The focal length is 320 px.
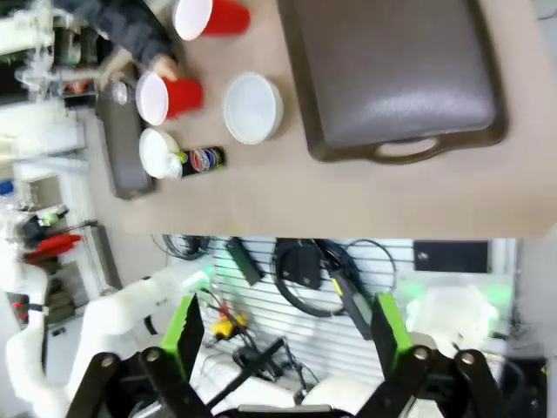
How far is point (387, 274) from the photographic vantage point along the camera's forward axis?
2.036 ft

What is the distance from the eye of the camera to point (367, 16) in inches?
14.21

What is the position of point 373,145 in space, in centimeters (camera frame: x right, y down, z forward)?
(13.1, -9.6, 41.6)

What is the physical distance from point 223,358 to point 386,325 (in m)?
1.058

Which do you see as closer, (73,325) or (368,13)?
(368,13)

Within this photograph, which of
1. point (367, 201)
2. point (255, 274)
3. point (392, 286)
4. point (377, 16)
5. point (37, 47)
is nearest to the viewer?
point (377, 16)

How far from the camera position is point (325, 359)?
2.612 ft

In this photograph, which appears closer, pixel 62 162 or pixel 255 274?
pixel 255 274

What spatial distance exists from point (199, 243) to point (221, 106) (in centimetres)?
50.5

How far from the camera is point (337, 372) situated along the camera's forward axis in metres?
0.781

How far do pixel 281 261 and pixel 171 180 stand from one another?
13.34 inches

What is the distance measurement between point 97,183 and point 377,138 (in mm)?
3897

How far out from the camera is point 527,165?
0.295 metres

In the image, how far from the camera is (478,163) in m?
0.337

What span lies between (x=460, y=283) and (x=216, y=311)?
73.7 centimetres

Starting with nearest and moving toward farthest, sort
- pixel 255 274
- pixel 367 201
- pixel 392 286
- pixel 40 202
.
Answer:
pixel 367 201 → pixel 392 286 → pixel 255 274 → pixel 40 202

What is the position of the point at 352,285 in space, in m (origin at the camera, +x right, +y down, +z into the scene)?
(0.153, 0.146, 0.641)

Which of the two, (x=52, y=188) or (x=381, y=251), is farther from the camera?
(x=52, y=188)

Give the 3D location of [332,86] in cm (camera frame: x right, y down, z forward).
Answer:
(7.8, -18.8, 42.9)

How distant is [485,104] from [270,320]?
0.777 metres

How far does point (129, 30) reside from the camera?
548mm

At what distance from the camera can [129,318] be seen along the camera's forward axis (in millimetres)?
782

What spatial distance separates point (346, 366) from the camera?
2.462 ft
